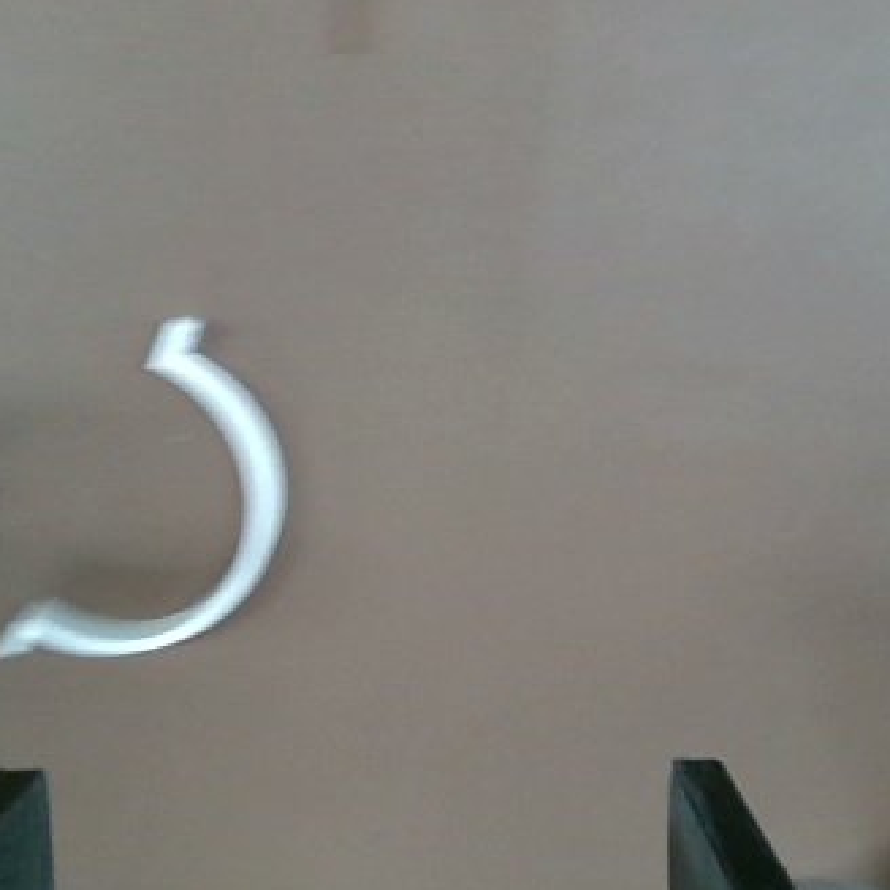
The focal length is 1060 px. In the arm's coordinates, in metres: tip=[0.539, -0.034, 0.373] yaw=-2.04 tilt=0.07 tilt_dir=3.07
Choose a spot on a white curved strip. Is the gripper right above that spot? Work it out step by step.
White curved strip: at (58, 625)
Spot straight below the gripper: (390, 397)
Offset right in the picture ≈ -0.175 m
Offset up in the picture ≈ -0.113 m
Picture right, in the arm's axes = (cos(yaw), sin(yaw)) = (cos(-2.04), sin(-2.04)) = (-0.452, -0.892)
Picture up, in the arm's axes = (-sin(yaw), cos(yaw)) = (0.892, -0.452)
Move = offset right × picture right + offset up × picture up = -0.175 × (-0.452, -0.892) + (-0.113) × (0.892, -0.452) = (-0.022, 0.207) m
New position = tip + move = (0.539, -0.034) + (-0.022, 0.207) = (0.517, 0.173) m
Length of the move = √((-0.022)² + 0.207²) = 0.208 m
Lined up (within 0.02 m)? 0.208 ≥ 0.02, so no
